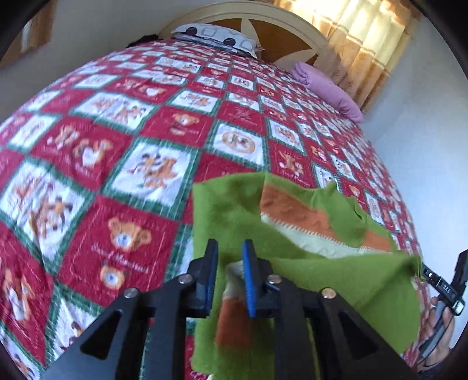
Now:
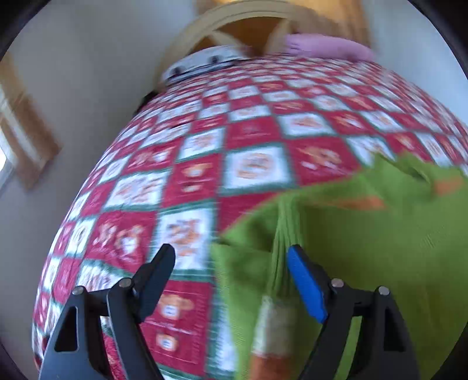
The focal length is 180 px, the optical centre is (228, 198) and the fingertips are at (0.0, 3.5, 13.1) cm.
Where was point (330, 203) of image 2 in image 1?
[292, 197]
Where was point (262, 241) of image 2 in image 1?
[241, 199]
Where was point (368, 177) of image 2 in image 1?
[322, 194]
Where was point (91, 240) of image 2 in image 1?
[45, 138]
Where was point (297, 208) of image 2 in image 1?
[272, 186]
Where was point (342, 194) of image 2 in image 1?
[301, 196]
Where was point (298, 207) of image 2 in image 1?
[273, 186]
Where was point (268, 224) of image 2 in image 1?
[247, 189]
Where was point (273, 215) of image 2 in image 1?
[253, 183]
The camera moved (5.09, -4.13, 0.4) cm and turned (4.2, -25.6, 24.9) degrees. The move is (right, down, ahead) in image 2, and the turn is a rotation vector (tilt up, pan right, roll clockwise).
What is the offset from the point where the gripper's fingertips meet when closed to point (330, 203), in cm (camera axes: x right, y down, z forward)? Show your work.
Same point in image 1: (292, 197)
Lens distortion: too large to triangulate
Depth ≈ 14.2 cm
Right of the camera ≈ 9.1 cm
Down from the camera ≈ 0.4 cm
Offset = (right, down, depth) - fingertips = (9.1, 0.4, 14.2) - (0.0, 3.5, 13.1) = (9.1, -3.1, 1.1) cm
If I closed now, would that point be between the fingertips? no
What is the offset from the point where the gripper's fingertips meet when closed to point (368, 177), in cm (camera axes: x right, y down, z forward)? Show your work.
Same point in image 1: (322, 194)
Lens distortion: too large to triangulate
Depth ≈ 14.2 cm
Right of the camera ≈ 14.5 cm
Down from the camera ≈ -2.2 cm
Offset = (right, down, depth) - fingertips = (14.5, -2.2, 14.2) - (0.0, 3.5, 13.1) = (14.5, -5.7, 1.1) cm
If I closed now, would that point be between the fingertips? no
